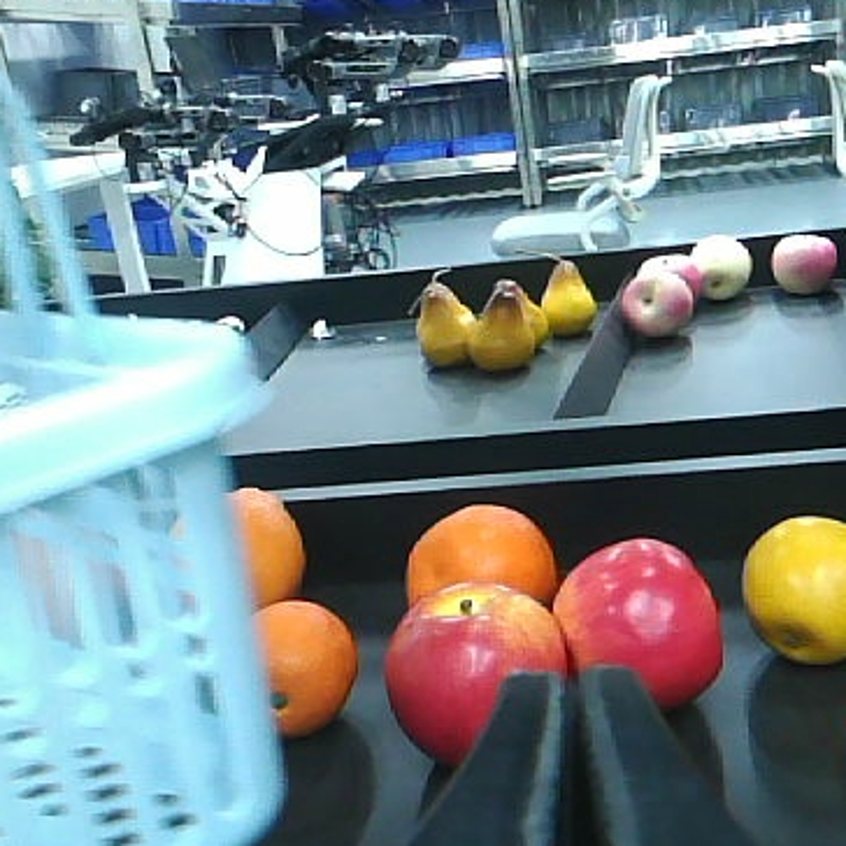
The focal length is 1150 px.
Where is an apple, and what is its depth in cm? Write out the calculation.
Position in the image: (470, 633)
Edge pixels: (396, 718), (536, 599)
Size in pixels = √((536 − 396)² + (718 − 599)²) = 184 px
Physical size ≈ 9.5 cm
Distance from the camera = focal length × physical size ÷ size in pixels = 1150 × 9.5 ÷ 184 = 59.4 cm
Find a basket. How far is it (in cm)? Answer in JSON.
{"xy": [52, 742], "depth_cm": 32.3}
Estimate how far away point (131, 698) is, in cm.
34.2
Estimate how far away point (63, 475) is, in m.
0.295
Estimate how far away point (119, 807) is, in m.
0.350
